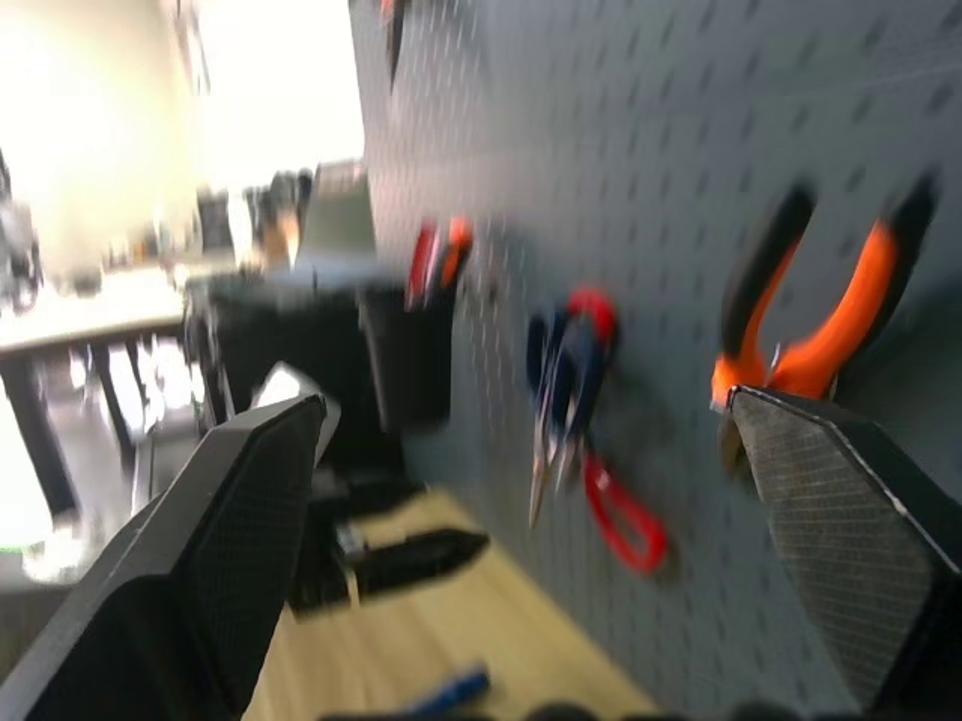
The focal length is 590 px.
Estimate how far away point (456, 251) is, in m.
0.48
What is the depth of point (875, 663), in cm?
7.0
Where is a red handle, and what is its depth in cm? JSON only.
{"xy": [642, 552], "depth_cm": 36.1}
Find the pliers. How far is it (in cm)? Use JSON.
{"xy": [806, 367], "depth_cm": 22.3}
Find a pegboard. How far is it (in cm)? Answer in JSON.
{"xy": [617, 141], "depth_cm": 31.8}
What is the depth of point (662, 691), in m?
0.39
